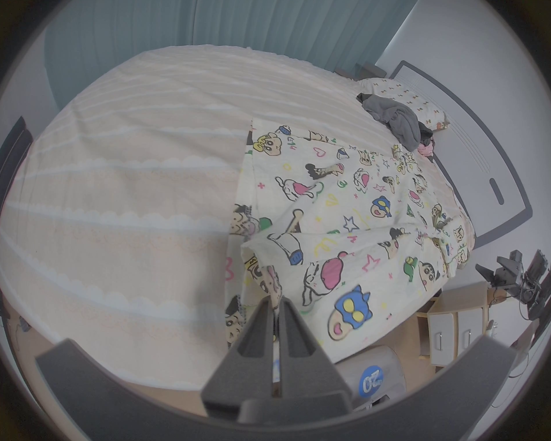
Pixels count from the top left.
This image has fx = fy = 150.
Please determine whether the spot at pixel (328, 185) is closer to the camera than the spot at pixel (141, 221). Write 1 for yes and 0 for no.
0

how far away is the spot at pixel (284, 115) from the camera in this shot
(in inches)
10.0 in

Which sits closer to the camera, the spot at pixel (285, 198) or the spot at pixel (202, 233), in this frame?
the spot at pixel (202, 233)

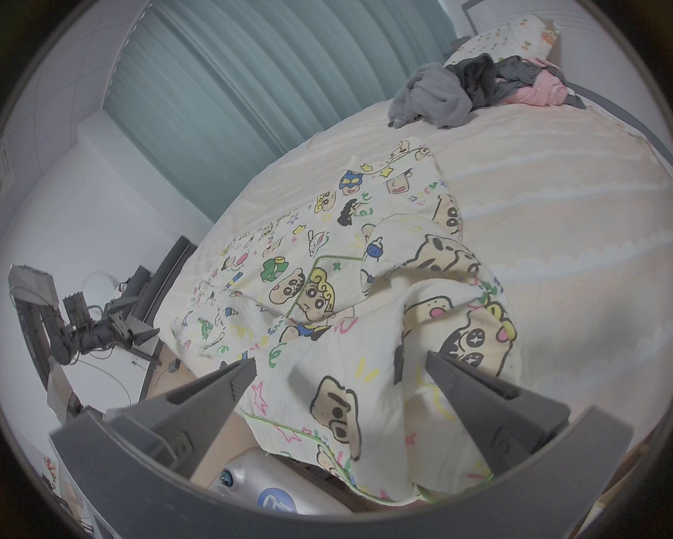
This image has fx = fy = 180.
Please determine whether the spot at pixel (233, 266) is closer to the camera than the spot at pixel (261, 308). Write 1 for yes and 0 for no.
0

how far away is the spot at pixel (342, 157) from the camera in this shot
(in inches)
16.7 in

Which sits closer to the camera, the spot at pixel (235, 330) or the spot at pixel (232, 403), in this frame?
the spot at pixel (232, 403)

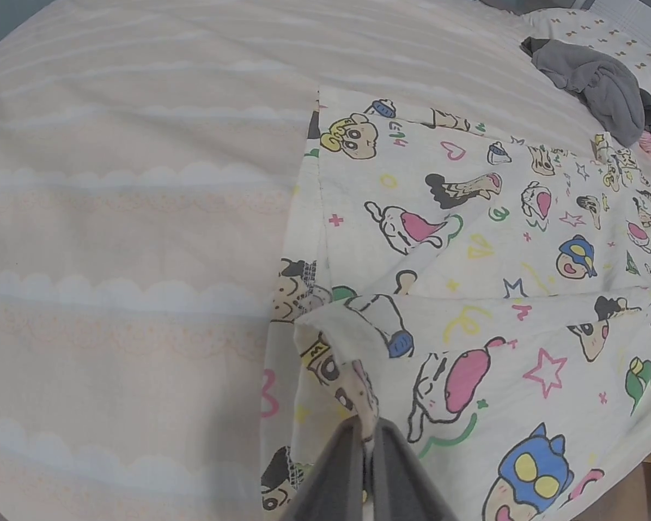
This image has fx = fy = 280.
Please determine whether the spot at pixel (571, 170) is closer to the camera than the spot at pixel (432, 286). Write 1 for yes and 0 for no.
0

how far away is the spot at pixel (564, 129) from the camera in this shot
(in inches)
11.5 in

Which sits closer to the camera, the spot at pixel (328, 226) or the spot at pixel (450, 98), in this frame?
the spot at pixel (328, 226)

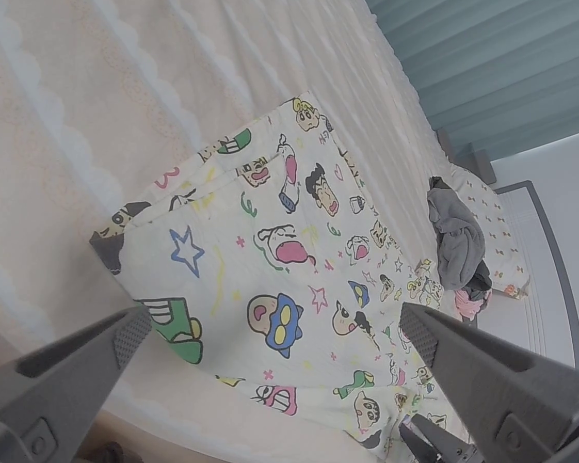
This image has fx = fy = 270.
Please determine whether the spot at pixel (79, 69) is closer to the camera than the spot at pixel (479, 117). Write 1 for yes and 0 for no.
1

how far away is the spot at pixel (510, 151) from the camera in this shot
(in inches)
58.4 in

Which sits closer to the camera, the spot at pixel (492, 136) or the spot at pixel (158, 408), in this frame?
the spot at pixel (158, 408)

